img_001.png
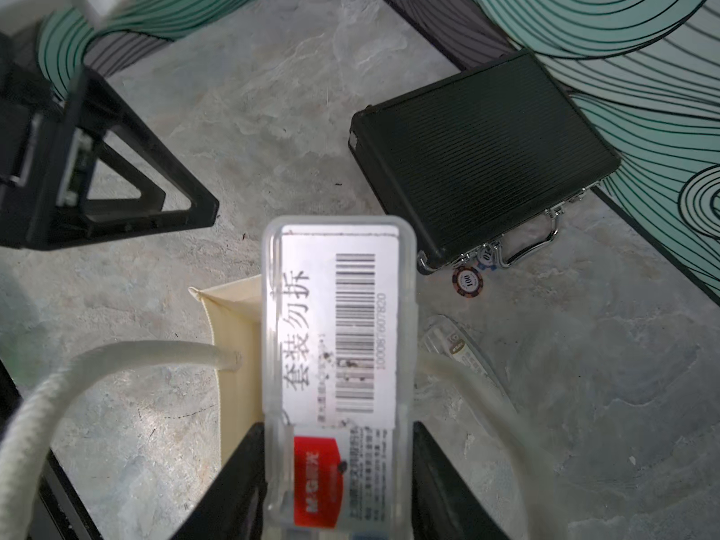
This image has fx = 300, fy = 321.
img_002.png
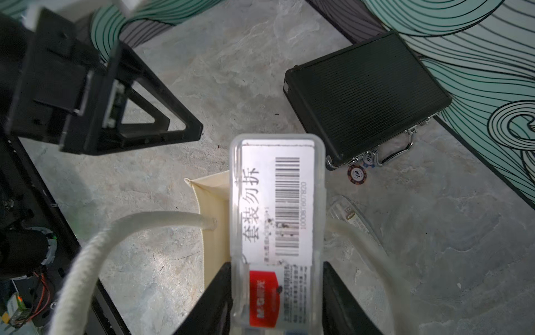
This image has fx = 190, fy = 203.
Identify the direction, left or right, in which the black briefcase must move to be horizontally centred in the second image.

left

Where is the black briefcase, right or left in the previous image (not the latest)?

right

